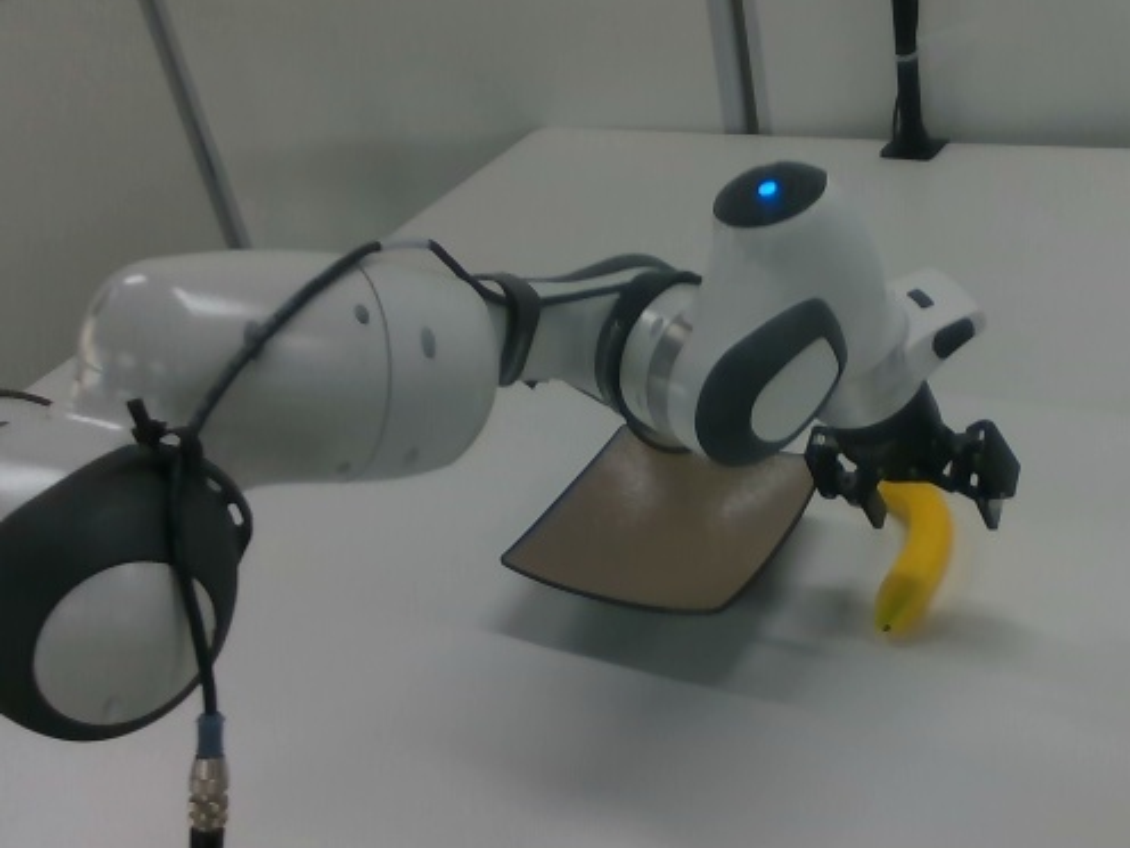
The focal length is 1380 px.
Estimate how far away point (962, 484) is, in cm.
98.4
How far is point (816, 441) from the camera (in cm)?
101.2
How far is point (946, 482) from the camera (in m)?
0.981
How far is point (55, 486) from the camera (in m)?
0.529
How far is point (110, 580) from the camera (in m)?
0.512
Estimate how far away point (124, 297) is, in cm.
58.2
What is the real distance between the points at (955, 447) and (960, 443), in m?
0.007
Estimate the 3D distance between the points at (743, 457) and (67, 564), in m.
0.403
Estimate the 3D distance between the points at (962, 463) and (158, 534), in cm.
60.3
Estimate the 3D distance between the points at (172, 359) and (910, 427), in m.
0.503
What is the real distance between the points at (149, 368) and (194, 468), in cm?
4.9
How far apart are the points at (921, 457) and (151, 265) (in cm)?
54.7
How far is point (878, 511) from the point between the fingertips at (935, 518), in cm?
4.4
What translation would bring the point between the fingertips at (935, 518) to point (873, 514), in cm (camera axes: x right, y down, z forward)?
-4.6, -0.3, 0.5
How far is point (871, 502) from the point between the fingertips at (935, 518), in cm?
5.0
